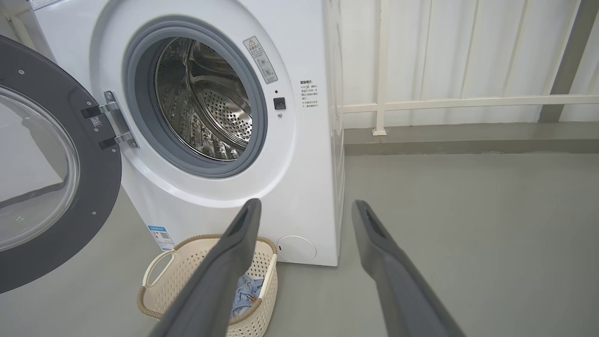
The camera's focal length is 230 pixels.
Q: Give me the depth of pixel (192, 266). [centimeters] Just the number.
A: 59.9
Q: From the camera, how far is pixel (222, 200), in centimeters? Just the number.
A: 57.7
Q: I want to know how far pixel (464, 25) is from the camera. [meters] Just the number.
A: 0.968
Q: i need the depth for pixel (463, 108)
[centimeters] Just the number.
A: 119.5
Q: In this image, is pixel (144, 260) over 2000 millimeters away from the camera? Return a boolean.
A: False
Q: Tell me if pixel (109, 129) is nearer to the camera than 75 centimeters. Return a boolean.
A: True
